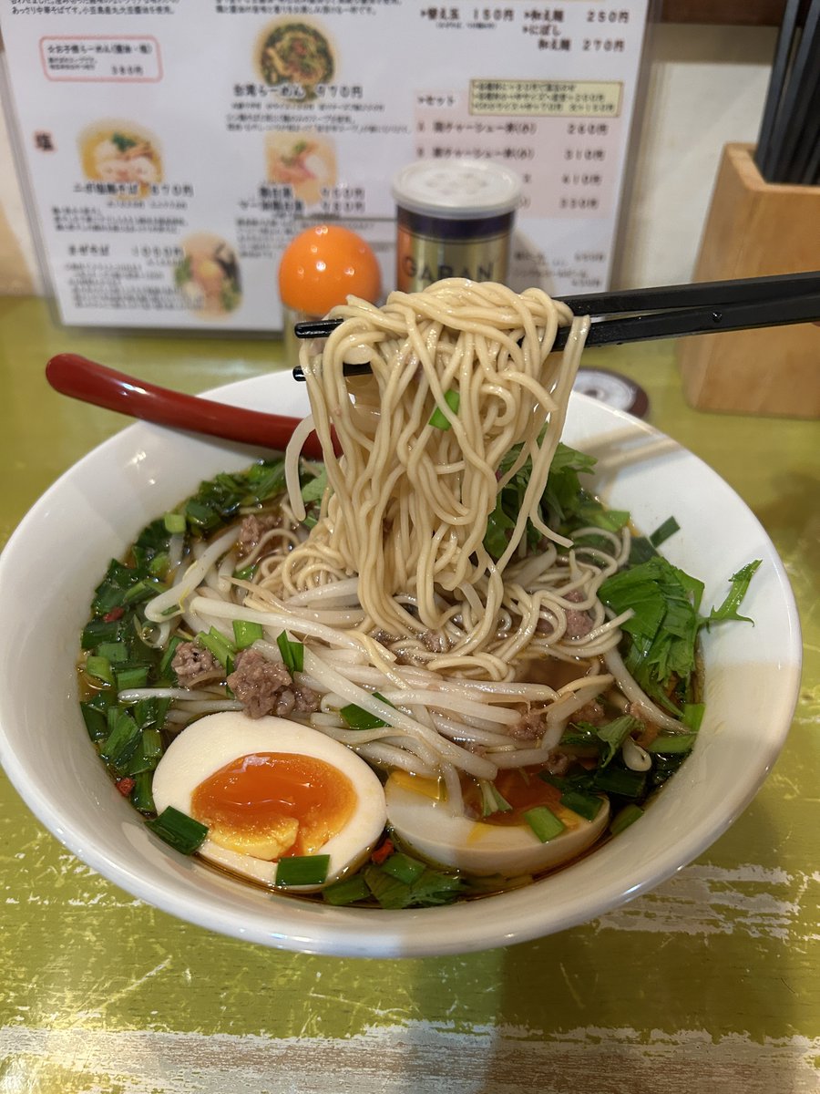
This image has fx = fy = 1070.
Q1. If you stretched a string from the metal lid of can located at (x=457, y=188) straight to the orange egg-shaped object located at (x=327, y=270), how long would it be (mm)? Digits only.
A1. 58

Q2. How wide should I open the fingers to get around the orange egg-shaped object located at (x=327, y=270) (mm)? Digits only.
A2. 38

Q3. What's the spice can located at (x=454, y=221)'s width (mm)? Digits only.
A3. 55

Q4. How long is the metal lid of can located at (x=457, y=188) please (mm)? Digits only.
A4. 49

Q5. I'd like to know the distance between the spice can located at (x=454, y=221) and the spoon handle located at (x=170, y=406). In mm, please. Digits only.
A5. 128

